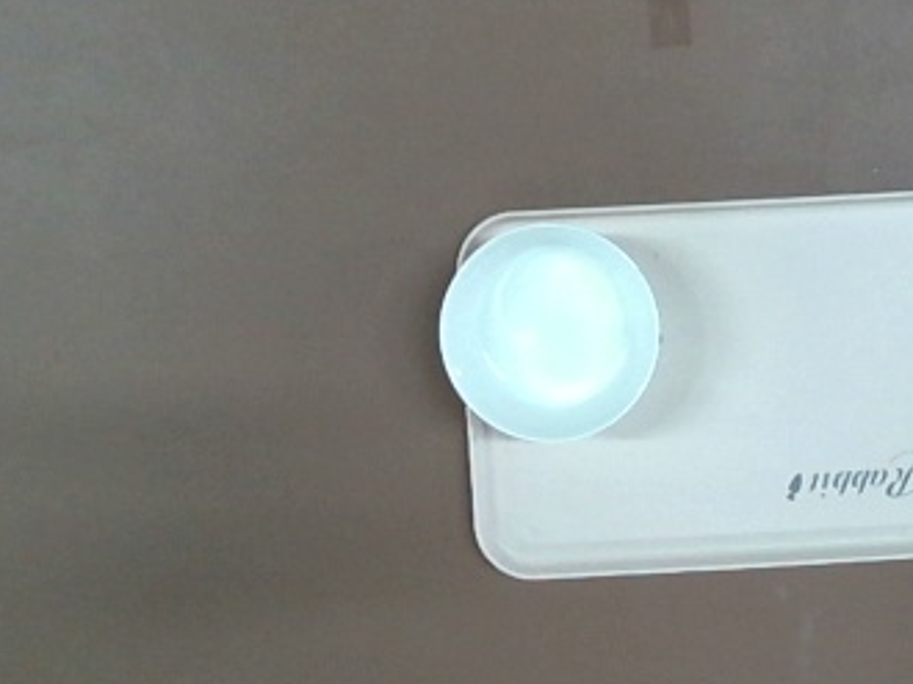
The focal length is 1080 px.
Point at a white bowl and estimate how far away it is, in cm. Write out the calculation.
Position in the image: (549, 308)
Edge pixels: (441, 333), (659, 333)
Size in the image = 659 − 441 = 218 px
Physical size ≈ 12.0 cm
Depth = focal length × physical size ÷ size in the image = 1080 × 12.0 ÷ 218 = 59.4 cm
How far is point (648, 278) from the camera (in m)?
0.632
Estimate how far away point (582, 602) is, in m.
0.653
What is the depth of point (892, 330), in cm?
63.6
